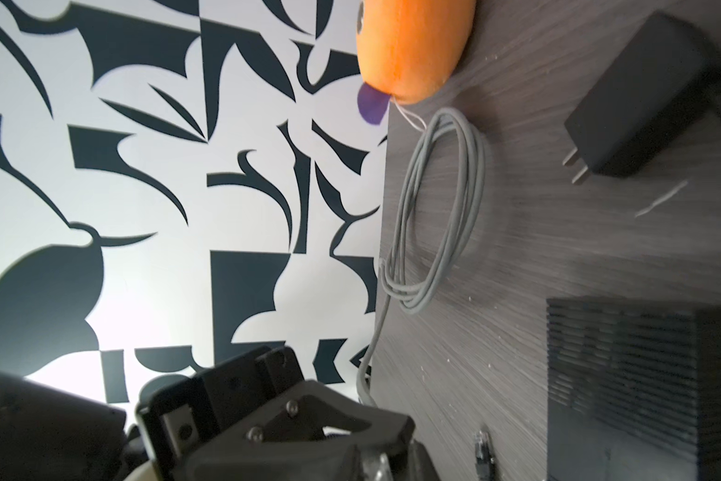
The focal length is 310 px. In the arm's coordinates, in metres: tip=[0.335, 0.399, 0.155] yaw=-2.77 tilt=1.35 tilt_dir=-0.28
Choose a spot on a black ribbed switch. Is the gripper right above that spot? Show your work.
Black ribbed switch: at (635, 432)
Spot straight below the gripper: (641, 427)
Offset right in the image ≈ -0.003 m
Offset up in the image ≈ -0.002 m
Image right, in the arm's axes = (cos(yaw), sin(yaw)) = (cos(-2.77), sin(-2.77)) = (-0.932, -0.363)
Image up, in the arm's axes = (-sin(yaw), cos(yaw)) = (0.363, -0.932)
Move = offset right × image right + offset up × image up = -0.003 × (-0.932, -0.363) + (-0.002) × (0.363, -0.932) = (0.002, 0.003) m
Goal = tip + move = (0.335, 0.399) + (0.002, 0.003) = (0.337, 0.402) m
Length of the move = √(0.002² + 0.003²) = 0.004 m
Lined up (within 0.02 m)? 0.004 < 0.02, so yes
